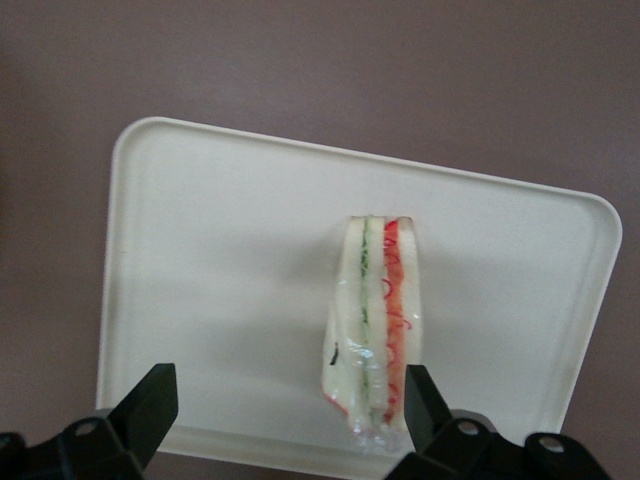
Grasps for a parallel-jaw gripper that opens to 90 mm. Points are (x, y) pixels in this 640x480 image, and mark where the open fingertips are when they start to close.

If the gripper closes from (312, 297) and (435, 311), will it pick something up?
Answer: Yes

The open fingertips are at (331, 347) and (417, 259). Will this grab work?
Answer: No

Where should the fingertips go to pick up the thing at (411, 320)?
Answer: [[312, 322], [429, 336]]

